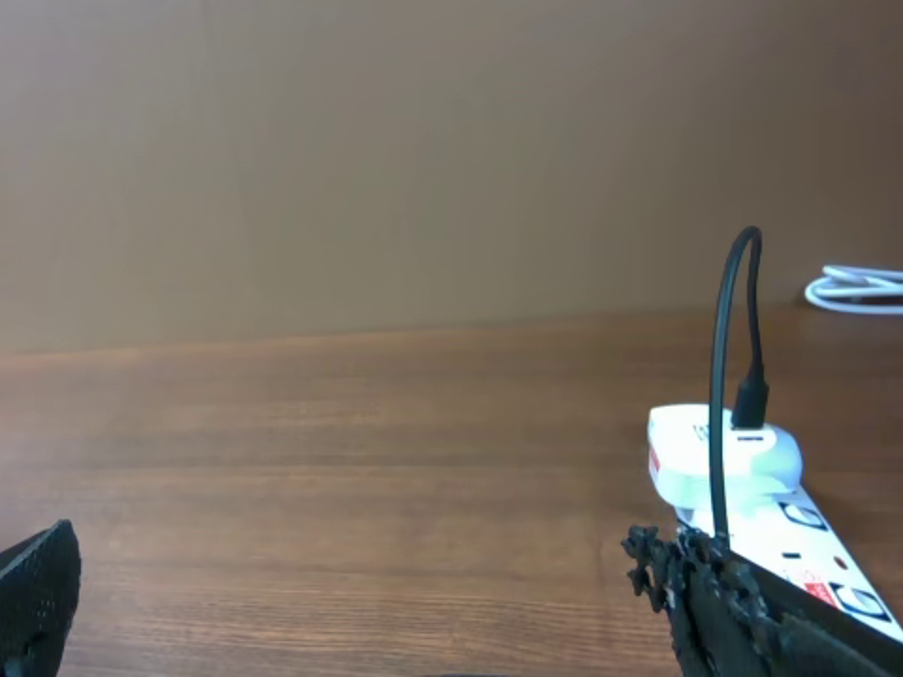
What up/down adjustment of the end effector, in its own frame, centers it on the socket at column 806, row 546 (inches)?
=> 5.5 in down
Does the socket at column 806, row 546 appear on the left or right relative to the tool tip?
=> right
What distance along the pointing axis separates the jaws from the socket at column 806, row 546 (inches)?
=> around 5.9 in
